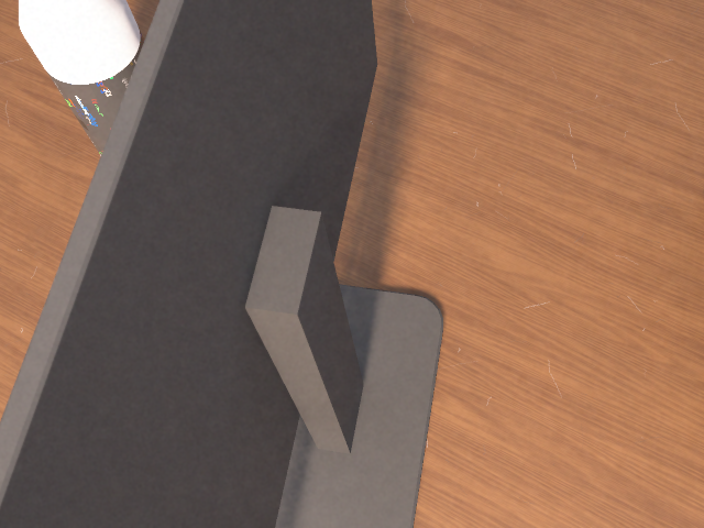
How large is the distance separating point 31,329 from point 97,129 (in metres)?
0.176

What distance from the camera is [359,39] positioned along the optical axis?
0.590 meters

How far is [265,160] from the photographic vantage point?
1.312 ft

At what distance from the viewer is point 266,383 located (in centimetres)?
45.8

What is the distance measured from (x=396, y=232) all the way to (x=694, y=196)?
26.0cm

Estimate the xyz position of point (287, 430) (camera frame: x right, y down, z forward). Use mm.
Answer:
(-40, 104, 527)

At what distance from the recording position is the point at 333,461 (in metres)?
0.629

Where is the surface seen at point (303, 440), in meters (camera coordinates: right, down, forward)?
(-0.037, 0.134, 0.638)

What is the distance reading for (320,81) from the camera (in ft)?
1.610

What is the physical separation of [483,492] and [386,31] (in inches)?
17.74

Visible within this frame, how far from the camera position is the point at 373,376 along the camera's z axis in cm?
65.5

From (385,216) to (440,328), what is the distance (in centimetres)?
11.9

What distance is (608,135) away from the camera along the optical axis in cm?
74.5

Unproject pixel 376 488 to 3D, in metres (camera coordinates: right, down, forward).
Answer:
(0.018, 0.166, 0.617)

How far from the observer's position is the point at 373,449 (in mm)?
630

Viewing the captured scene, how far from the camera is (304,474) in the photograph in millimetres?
626
